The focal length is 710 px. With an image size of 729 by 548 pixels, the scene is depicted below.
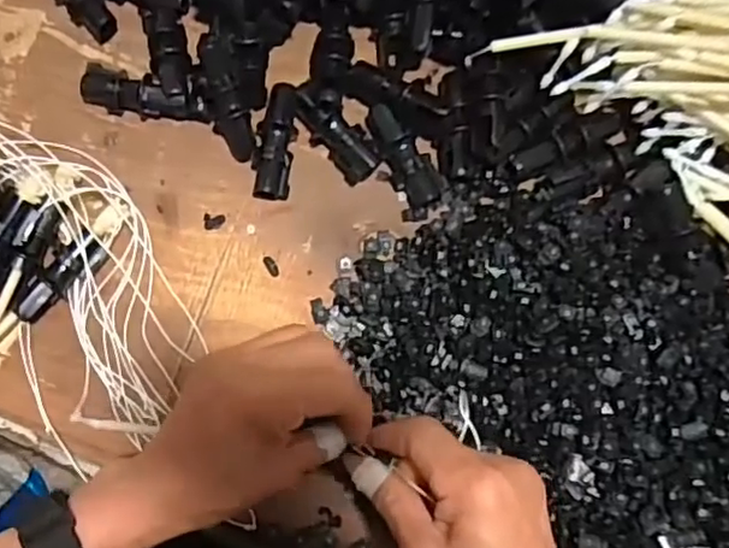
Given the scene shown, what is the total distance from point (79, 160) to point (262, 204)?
120mm

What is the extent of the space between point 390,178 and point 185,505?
9.45 inches

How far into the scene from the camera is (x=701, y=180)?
0.454 meters

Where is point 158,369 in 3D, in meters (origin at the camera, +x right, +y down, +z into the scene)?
(-0.126, 0.058, 0.408)

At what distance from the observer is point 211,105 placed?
1.398 ft

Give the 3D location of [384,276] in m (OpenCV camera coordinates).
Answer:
(0.007, 0.003, 0.436)

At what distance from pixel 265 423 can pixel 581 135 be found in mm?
263

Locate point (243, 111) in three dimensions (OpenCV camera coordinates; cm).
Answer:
(-7.6, -9.5, 42.8)

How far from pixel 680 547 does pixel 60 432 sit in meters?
0.347

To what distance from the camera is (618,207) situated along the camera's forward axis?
45.2 centimetres

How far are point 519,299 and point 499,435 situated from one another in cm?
7.7

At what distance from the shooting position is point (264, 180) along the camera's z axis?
0.430 metres

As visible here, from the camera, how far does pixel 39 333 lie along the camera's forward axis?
40.6cm

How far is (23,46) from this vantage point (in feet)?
1.450

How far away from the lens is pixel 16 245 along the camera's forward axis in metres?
0.381

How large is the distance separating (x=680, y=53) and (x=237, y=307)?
0.879ft

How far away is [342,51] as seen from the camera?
0.447m

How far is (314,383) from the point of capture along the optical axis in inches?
12.52
